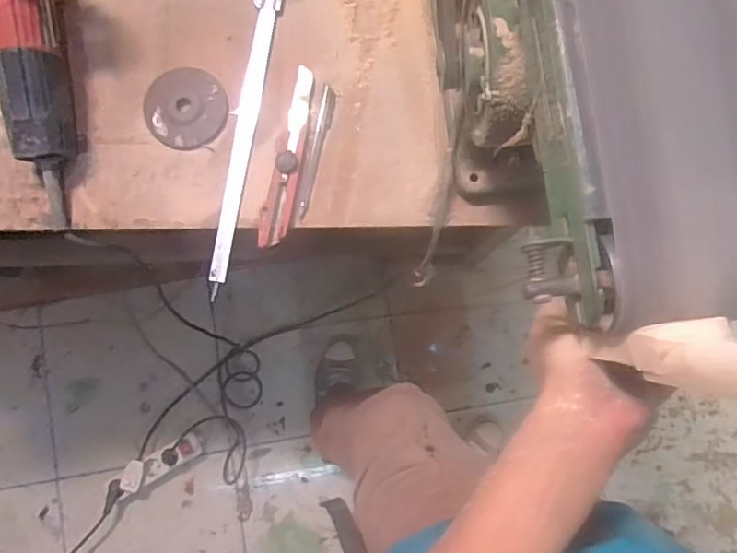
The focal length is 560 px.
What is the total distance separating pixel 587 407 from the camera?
34.2 centimetres

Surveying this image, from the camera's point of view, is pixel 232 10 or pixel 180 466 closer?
pixel 232 10

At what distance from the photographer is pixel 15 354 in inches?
49.57

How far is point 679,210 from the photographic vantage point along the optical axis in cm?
30.2

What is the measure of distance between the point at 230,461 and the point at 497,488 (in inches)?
39.50

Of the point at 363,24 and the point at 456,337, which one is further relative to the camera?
the point at 456,337

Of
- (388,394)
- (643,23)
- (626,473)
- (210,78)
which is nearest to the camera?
(643,23)

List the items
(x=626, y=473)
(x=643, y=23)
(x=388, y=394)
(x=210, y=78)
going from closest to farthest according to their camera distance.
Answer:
1. (x=643, y=23)
2. (x=210, y=78)
3. (x=388, y=394)
4. (x=626, y=473)

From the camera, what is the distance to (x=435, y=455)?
60.1 cm

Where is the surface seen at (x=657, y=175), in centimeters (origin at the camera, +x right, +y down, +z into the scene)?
(15.8, -5.5, 30.5)

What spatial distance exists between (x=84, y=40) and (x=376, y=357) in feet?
2.842

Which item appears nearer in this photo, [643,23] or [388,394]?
[643,23]

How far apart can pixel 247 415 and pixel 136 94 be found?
0.822 meters

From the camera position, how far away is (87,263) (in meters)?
1.422

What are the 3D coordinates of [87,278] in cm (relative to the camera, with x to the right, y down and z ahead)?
(-73.1, 0.6, 144.9)

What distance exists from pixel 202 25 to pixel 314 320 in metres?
0.761

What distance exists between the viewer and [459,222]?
1.899 feet

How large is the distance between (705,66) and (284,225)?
388 mm

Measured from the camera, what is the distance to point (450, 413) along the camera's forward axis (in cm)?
128.9

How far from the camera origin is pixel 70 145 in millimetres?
575

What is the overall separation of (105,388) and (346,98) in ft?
3.237

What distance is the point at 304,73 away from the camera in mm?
593

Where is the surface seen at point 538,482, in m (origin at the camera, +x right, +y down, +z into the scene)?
(0.103, 0.125, 0.338)
